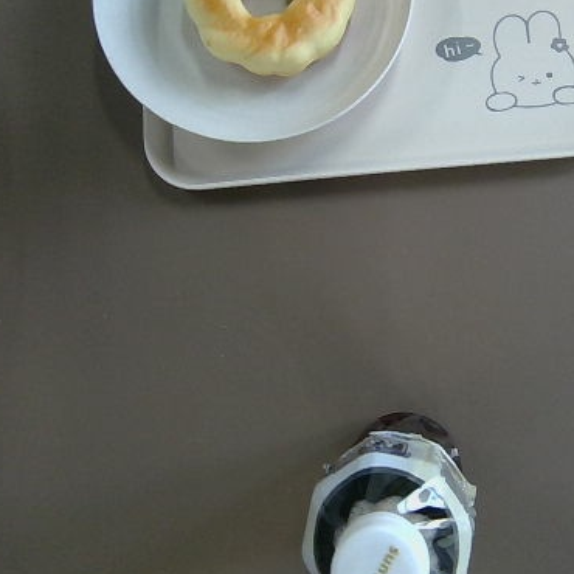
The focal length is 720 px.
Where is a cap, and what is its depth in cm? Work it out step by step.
Position in the image: (380, 570)
Endpoints: (332, 564), (428, 564)
Size in the image = 428 - 332 = 96 px
Actual size: about 3.0 cm
Distance = focal length * actual size / size in the image = 720 * 3.0 / 96 = 22.5 cm
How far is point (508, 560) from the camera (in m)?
0.41
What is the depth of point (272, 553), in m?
0.42
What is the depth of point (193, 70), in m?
0.46
